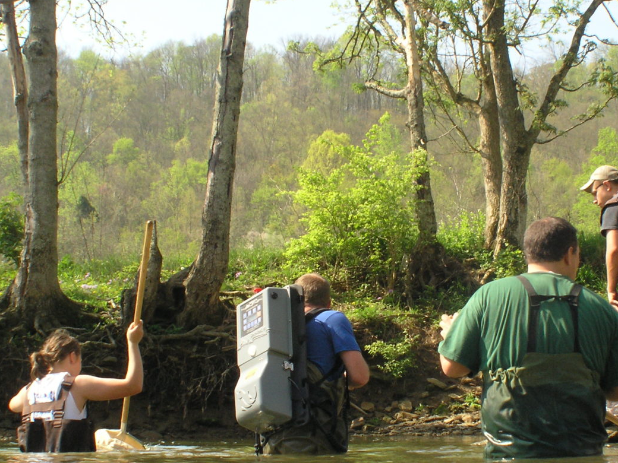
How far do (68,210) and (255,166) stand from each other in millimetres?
14368

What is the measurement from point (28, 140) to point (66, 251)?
1375 inches

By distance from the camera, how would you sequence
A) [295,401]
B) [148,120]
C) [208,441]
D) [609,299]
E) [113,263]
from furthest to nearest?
[148,120]
[113,263]
[208,441]
[609,299]
[295,401]

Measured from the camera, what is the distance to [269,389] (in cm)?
621

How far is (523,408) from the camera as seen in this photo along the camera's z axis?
4.88 meters

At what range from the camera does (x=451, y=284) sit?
15.7 m

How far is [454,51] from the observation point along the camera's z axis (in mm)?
17577

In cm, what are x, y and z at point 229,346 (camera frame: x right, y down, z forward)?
(-118, 172, 1276)

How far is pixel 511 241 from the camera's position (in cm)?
1655

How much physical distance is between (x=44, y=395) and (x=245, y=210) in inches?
2031

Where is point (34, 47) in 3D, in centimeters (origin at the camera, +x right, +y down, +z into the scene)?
(-413, -277, 1321)

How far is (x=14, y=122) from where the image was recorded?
6603cm

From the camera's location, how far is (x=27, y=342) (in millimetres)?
12761

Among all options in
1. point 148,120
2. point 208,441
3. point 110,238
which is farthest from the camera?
point 148,120

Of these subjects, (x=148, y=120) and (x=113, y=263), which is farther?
(x=148, y=120)

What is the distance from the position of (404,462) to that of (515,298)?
189cm

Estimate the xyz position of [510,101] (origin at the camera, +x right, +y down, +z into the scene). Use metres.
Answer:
(4.05, -2.61, 17.12)

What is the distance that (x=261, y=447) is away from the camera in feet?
22.0

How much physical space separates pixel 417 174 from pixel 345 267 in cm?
212

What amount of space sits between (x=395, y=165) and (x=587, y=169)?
129ft

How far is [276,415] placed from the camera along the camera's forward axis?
20.4 ft

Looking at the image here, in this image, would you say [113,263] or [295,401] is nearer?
[295,401]
